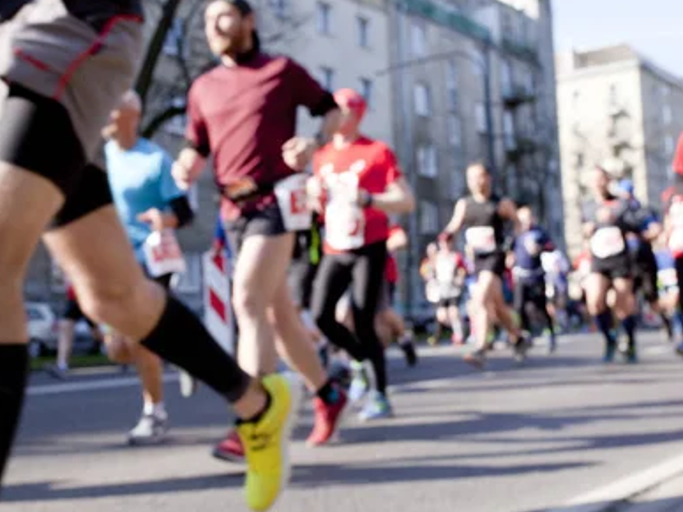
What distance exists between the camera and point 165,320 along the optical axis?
3212 mm

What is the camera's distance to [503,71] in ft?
214

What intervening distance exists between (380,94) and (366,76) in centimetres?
260

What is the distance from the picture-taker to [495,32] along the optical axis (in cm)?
6405

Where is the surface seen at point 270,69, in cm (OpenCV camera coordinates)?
(-31, -82, 552)

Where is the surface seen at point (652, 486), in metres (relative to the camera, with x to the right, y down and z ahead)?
(1.07, 0.80, 4.32)

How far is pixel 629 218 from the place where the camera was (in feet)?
42.7

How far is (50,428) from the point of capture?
25.2ft

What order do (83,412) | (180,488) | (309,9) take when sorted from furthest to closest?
(309,9)
(83,412)
(180,488)

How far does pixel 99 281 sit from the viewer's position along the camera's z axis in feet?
10.1

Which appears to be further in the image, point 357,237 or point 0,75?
point 357,237

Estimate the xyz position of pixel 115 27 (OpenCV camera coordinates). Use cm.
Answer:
(-47, -48, 262)

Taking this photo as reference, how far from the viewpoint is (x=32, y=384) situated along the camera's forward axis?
1395 cm

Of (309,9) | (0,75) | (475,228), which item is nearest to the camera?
(0,75)

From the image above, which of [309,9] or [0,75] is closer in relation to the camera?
[0,75]

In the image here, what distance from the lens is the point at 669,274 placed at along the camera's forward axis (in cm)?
1804

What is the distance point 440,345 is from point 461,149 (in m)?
35.1

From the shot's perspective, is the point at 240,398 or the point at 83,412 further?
the point at 83,412

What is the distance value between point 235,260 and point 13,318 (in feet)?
9.81

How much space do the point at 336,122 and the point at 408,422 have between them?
2.57 meters

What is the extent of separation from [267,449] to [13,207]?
4.40ft

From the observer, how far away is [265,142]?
544cm

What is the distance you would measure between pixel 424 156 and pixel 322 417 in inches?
1960
